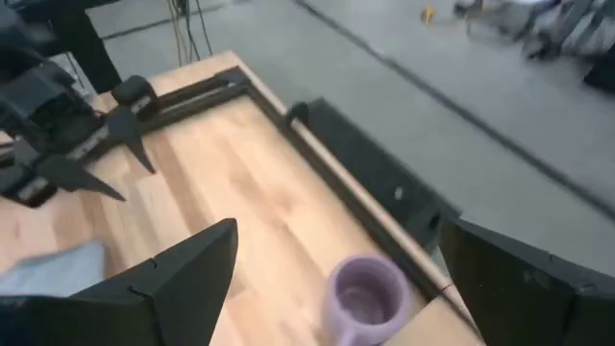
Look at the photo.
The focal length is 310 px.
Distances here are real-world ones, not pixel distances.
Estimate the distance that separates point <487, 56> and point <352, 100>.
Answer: That's roughly 1.20m.
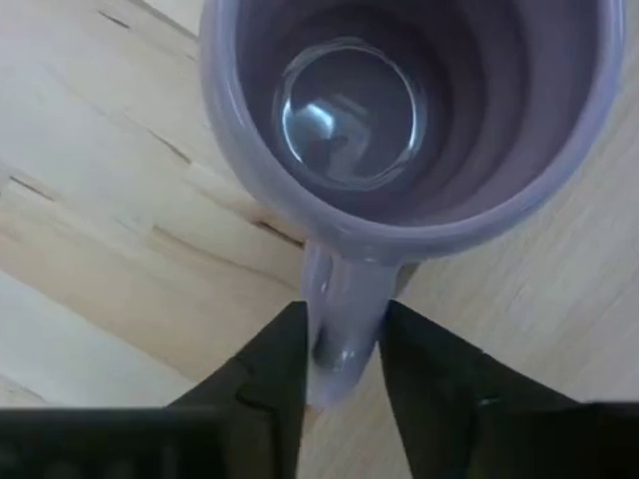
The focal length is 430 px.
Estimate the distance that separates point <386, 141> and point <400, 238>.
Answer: That's roughly 0.09m.
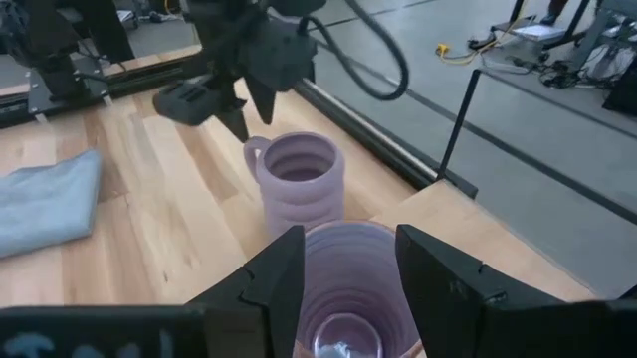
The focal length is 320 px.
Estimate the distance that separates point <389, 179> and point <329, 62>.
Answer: That's roughly 2.56m.
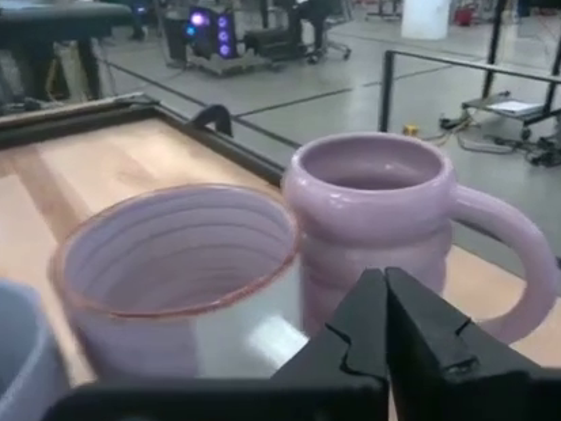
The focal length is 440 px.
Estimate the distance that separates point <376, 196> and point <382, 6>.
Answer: That's roughly 6.05m.
